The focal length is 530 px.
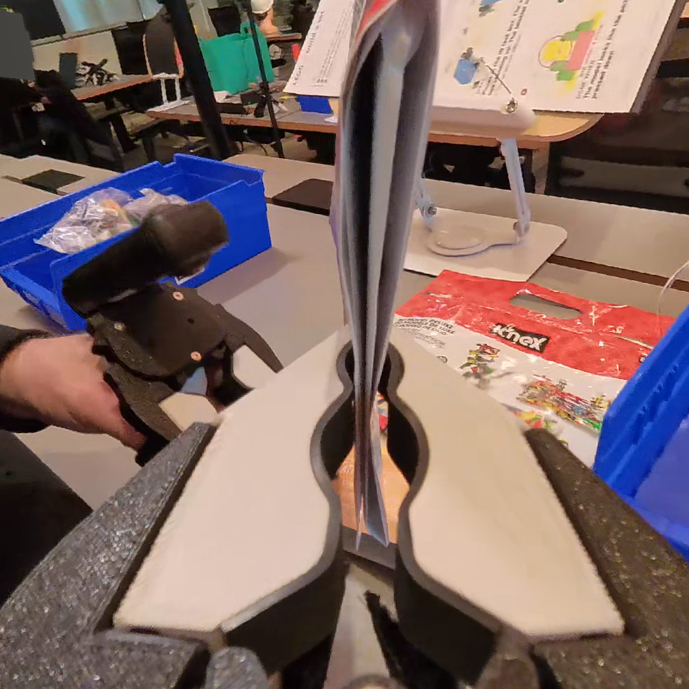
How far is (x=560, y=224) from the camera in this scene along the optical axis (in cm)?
67.1

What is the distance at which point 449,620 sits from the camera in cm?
6.7

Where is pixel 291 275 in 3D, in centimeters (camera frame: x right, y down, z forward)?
(-6.2, -8.3, 67.6)

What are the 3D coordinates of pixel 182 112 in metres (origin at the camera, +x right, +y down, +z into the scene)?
(-0.893, -1.294, 3.149)

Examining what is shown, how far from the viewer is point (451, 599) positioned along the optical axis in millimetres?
65

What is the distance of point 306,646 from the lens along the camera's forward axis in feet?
0.24

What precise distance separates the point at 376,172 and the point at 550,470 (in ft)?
0.18

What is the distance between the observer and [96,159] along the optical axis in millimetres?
3194

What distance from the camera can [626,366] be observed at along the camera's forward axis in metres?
0.43

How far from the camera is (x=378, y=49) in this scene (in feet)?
0.26

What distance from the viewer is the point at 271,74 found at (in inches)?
139.21

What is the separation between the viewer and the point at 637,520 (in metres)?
0.07

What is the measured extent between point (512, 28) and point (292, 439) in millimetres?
559

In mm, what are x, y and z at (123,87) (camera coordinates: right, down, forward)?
(-1646, -1925, 4271)
